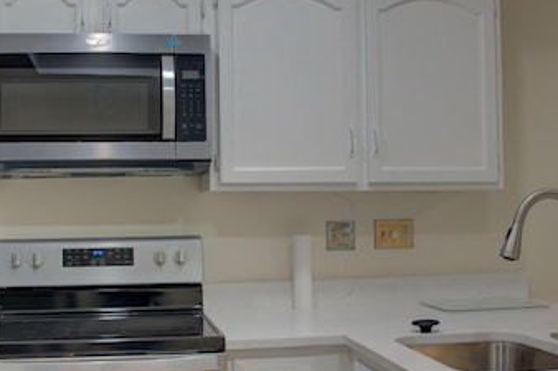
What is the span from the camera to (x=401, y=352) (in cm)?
142

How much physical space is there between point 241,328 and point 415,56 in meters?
1.10

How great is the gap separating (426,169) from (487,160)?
23 centimetres

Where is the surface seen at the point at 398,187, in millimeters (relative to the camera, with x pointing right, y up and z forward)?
(399, -9, 1960)

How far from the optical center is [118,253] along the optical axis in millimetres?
1841

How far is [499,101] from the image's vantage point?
2056 millimetres

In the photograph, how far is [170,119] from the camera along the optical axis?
1.69 metres

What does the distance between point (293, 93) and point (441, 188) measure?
2.05 ft

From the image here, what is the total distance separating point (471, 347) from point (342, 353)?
0.38m

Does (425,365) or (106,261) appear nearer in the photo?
(425,365)

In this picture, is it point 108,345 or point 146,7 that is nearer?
point 108,345

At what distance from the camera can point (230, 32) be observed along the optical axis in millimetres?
1813

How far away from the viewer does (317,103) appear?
6.17ft

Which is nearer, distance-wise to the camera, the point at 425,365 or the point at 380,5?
the point at 425,365

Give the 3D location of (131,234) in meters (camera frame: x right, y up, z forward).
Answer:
(-0.56, -0.19, 1.97)

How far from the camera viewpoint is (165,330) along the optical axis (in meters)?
1.60

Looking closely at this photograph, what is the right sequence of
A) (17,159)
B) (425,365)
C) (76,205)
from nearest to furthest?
(425,365), (17,159), (76,205)

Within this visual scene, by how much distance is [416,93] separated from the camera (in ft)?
6.47

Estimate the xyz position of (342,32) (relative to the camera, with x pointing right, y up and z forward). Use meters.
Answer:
(0.20, 0.51, 1.92)

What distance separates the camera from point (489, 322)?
6.04 ft

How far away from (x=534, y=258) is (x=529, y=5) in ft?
3.35

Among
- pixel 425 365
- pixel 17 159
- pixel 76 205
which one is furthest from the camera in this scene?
pixel 76 205

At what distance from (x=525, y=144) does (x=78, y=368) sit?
1.93 metres
